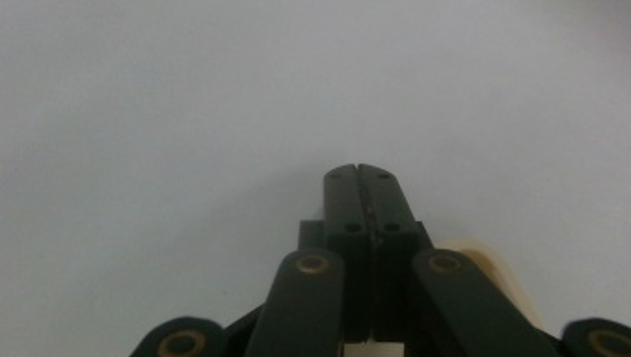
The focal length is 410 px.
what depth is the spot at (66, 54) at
11.2 cm

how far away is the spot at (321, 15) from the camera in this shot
13.2 cm

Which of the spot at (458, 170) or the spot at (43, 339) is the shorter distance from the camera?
the spot at (43, 339)

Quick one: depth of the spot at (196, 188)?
10.7 cm

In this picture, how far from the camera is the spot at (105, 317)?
9.4 cm

